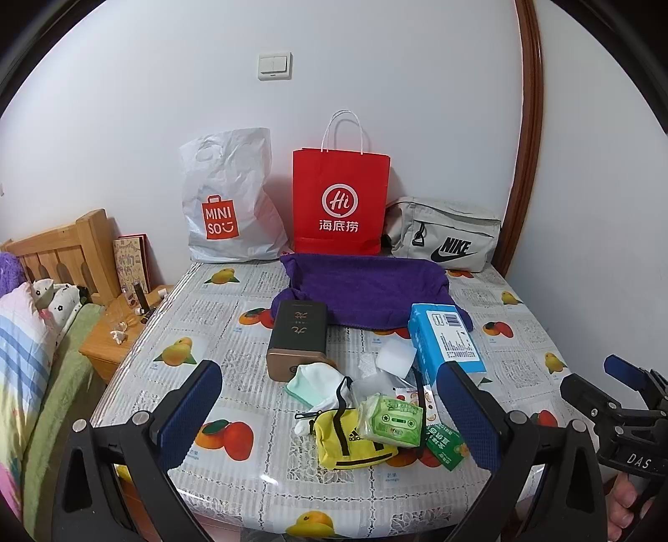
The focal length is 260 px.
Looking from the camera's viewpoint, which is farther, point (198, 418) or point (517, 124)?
point (517, 124)

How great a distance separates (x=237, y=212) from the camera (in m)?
0.515

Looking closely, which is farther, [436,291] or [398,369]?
[436,291]

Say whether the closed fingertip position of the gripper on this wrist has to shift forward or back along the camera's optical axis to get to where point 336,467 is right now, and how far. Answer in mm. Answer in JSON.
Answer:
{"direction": "forward", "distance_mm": 99}

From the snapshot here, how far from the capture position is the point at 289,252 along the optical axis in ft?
2.206

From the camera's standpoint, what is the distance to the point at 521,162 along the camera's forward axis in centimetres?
59.4

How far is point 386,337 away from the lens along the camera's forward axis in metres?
0.445

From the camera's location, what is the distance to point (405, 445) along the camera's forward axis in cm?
24.8

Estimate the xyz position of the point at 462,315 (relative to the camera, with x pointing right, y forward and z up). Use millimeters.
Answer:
(269, 468, -52)

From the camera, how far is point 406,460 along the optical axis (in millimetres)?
260

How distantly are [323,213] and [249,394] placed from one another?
1.464 ft

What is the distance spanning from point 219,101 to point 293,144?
26.1 centimetres

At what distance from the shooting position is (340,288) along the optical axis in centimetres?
55.2

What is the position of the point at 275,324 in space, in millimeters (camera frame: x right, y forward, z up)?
(-79, 368, -52)

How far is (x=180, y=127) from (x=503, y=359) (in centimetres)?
99.6

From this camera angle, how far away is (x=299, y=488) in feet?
0.741

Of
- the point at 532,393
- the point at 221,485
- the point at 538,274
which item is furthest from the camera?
the point at 538,274

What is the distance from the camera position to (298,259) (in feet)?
1.929

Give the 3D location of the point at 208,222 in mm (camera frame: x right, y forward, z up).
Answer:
(-281, 531, 156)

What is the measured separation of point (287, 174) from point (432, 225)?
0.418 meters

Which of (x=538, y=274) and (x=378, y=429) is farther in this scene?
(x=538, y=274)

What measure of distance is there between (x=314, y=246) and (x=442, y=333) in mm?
403

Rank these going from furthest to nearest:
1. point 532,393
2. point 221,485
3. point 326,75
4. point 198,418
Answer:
1. point 326,75
2. point 532,393
3. point 221,485
4. point 198,418

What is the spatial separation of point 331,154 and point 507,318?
56.5 cm

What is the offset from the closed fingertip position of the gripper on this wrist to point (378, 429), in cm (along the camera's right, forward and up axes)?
(5.5, 12.2, -12.1)

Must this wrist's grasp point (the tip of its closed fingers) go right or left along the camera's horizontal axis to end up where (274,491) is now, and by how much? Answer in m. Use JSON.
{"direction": "left", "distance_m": 0.063}

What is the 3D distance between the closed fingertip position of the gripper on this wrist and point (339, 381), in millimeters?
189
